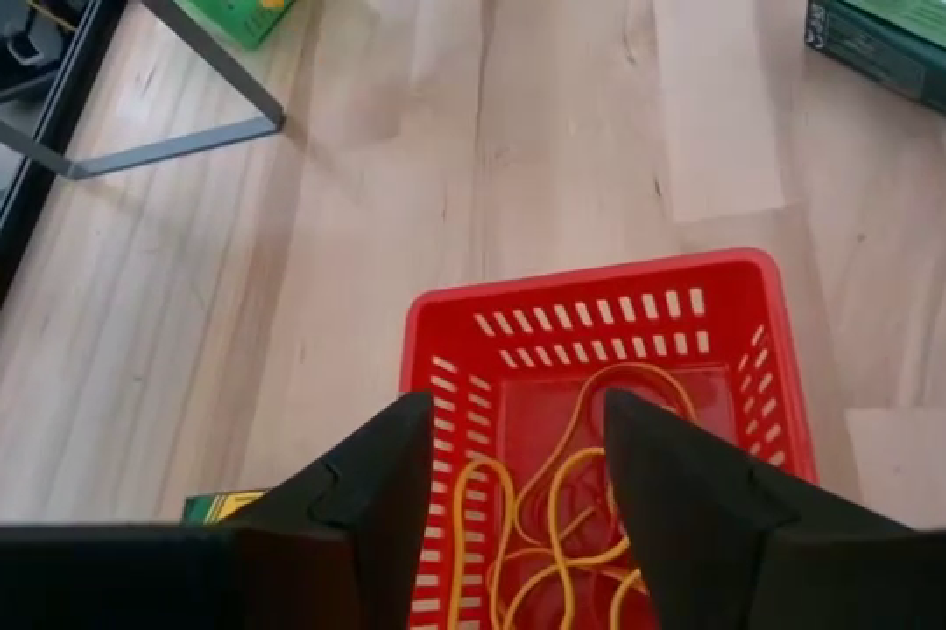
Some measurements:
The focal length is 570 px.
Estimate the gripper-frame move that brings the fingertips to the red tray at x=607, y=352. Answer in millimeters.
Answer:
The gripper should go 38 millimetres to the right, 25 millimetres down and 91 millimetres forward.
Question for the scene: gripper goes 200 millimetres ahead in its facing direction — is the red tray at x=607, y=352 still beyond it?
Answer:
No.
